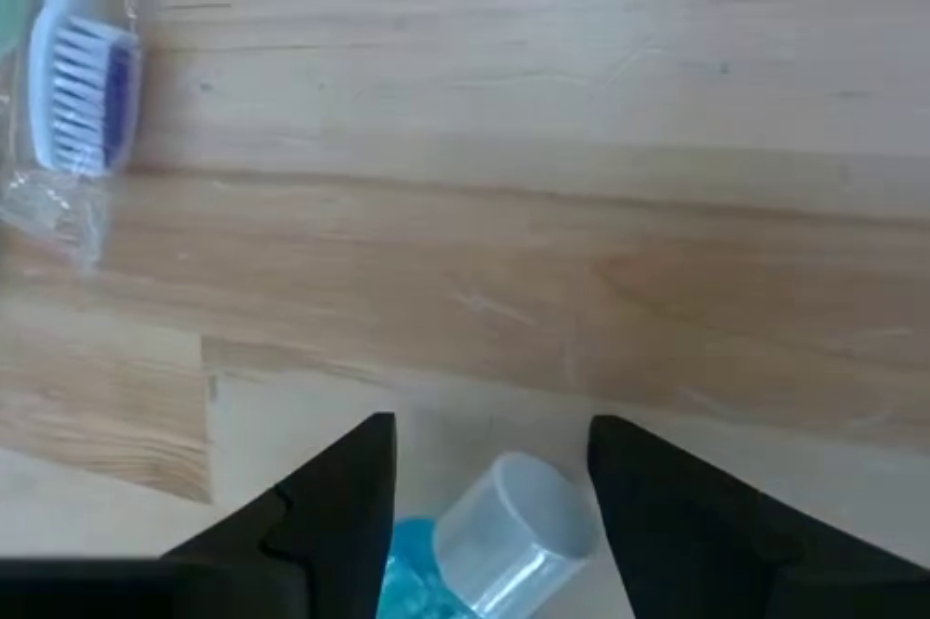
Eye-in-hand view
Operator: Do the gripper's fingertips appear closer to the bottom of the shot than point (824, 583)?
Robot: no
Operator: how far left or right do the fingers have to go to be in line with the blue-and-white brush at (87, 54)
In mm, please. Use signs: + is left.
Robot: 75
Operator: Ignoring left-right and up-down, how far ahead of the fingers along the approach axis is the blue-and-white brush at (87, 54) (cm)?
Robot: 2.5
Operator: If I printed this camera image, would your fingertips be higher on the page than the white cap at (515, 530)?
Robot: yes
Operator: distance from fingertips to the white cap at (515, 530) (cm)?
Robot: 1.7
